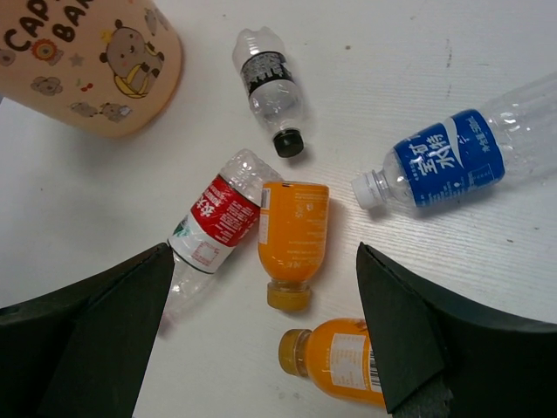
I'd like the distance from the camera to the surface at (277, 86). I need it in m. -> 0.360 meters.
Can you tell how far the surface at (312, 237) is from the camera (m)? -> 0.303 meters.
Estimate, in the real 3D scene, the distance from the surface at (494, 160) to the surface at (187, 106). I need it in m. -> 0.383 meters.
For the surface at (280, 289) and the surface at (51, 239), whose distance to the camera is larger? -> The surface at (51, 239).
